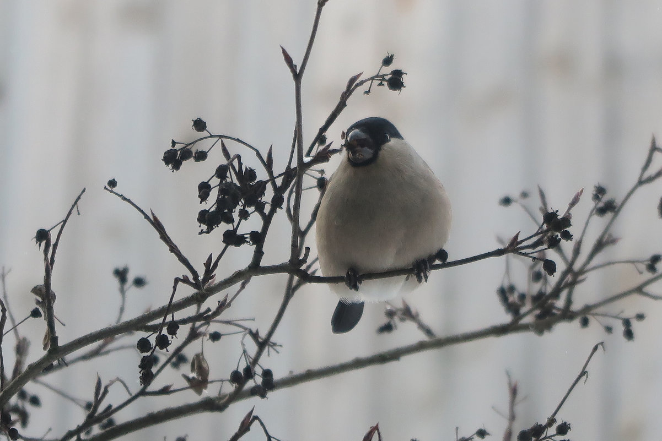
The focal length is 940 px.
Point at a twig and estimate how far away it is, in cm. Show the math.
Location: (576, 380)
Edges: (549, 420), (602, 342)
Apparent size = √((602 - 549)² + (420 - 342)²) = 94 px
Physical size ≈ 5.3 cm
Distance = focal length · physical size / apparent size = 940 · 5.3 / 94 = 53.0 cm
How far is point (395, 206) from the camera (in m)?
0.602
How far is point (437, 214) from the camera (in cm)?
61.6
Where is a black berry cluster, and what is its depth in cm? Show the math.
Location: (225, 189)
Edges: (193, 120), (260, 242)
Apparent size = √((260 - 193)² + (242 - 120)²) = 139 px
Physical size ≈ 7.1 cm
Distance = focal length · physical size / apparent size = 940 · 7.1 / 139 = 48.0 cm
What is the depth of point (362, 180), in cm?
60.9
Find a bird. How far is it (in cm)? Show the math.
Location: (378, 219)
Edges: (349, 331), (392, 124)
Apparent size = √((392 - 349)² + (331 - 124)²) = 211 px
Physical size ≈ 13.8 cm
Distance = focal length · physical size / apparent size = 940 · 13.8 / 211 = 61.5 cm
